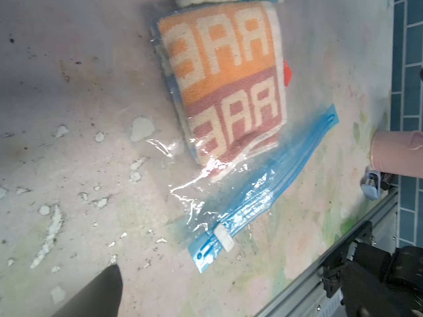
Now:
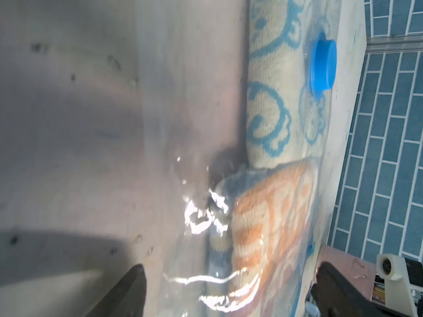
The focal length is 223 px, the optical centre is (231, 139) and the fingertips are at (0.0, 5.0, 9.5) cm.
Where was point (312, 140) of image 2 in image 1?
out of view
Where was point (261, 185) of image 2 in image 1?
[183, 14]
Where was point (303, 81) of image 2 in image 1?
out of view
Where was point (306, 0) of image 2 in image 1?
out of view
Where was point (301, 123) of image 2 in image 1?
out of view
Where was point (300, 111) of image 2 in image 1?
out of view
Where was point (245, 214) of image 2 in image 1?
[166, 33]
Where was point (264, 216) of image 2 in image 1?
[185, 33]
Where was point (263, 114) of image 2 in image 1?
out of view
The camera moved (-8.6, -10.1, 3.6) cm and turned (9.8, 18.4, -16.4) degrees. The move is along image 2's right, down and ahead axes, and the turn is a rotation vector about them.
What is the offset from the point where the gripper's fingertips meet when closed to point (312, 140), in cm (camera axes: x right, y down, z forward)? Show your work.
In image 1: out of view, so can't triangulate
Estimated depth ~ 18.9 cm
Right of the camera = (x - centre x) * depth / focal length = (312 - 231) * 18.9 / 223 = 6.9 cm
Down from the camera = (y - centre y) * depth / focal length = (140 - 139) * 18.9 / 223 = 0.1 cm
Offset = (right, down, depth) - fingertips = (6.9, 0.1, 18.9) - (0.0, 5.0, 9.5) = (6.9, -4.9, 9.4) cm
Between the fingers? no
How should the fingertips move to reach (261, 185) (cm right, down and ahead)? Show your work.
In image 1: (183, 14)
Lens distortion: small, but non-square pixels can throw off triangulation
Estimated depth ~ 13.5 cm
Right of the camera ~ 1.8 cm
Down from the camera ~ 2.6 cm
Offset = (right, down, depth) - fingertips = (1.8, 2.6, 13.5) - (0.0, 5.0, 9.5) = (1.8, -2.4, 4.0) cm
Between the fingers? no
